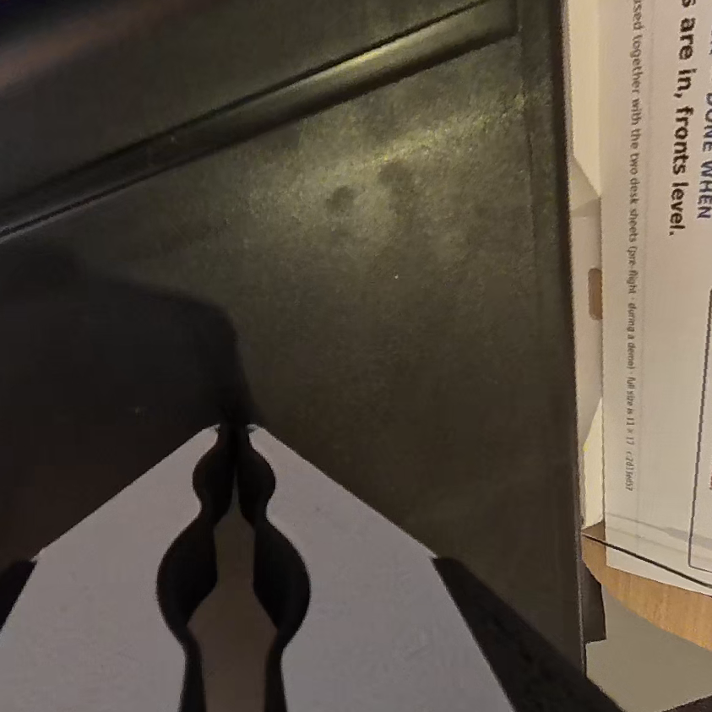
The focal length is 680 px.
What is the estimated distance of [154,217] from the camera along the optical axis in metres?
0.13

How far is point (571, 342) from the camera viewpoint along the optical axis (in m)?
0.17

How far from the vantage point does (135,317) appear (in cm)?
13.4

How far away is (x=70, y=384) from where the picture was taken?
0.13 metres

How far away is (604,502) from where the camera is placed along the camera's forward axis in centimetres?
30.8

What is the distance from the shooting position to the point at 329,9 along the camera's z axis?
0.13 metres

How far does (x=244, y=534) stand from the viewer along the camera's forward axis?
161 millimetres

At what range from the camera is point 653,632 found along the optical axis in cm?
57.3
